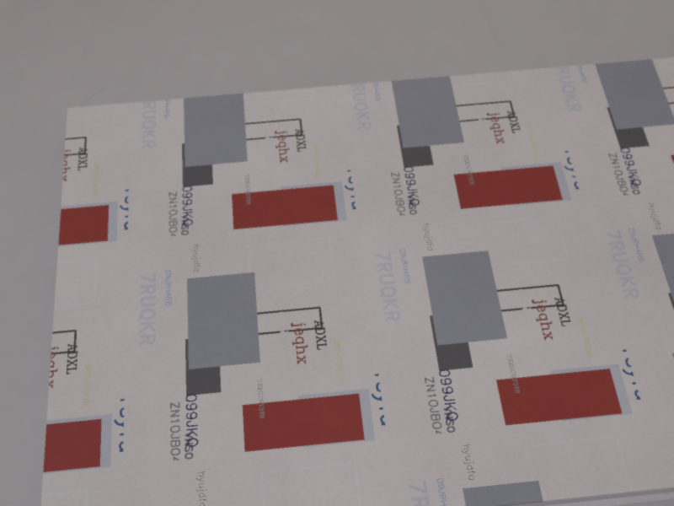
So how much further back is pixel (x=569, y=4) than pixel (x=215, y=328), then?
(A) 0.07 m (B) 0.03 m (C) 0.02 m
A
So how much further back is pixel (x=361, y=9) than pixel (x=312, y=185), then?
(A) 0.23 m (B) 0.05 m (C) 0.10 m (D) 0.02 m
B
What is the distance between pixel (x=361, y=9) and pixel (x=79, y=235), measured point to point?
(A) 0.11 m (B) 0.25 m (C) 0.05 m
A
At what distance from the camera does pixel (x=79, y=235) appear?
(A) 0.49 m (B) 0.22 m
B
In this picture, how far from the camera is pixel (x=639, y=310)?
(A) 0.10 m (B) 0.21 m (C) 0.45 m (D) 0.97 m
B
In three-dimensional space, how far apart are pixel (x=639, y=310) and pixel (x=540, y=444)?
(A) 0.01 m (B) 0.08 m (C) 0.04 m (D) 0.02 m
C
